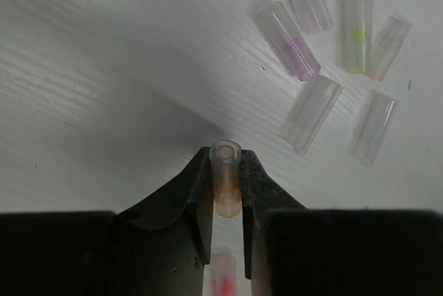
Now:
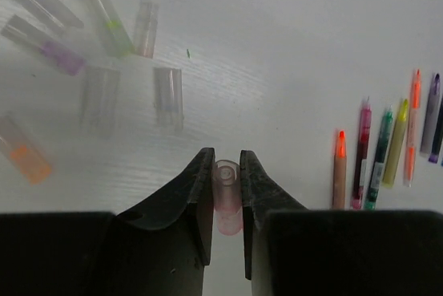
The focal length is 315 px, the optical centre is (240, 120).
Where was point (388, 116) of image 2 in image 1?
out of view
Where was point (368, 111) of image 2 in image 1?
out of view
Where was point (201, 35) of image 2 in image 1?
[431, 70]
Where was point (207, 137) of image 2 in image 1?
[386, 179]
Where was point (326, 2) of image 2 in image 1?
out of view
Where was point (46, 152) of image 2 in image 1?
hidden
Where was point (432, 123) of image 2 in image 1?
out of view
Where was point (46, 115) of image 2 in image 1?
[260, 114]
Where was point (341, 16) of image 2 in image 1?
out of view
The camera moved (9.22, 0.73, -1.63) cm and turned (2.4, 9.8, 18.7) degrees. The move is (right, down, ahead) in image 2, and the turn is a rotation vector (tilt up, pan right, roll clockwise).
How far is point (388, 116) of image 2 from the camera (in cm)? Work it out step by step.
Same point in image 1: out of view, so can't triangulate
Estimated depth ≈ 34.0 cm
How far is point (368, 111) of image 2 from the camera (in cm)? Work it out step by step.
Same point in image 1: out of view, so can't triangulate
Estimated depth ≈ 31.7 cm
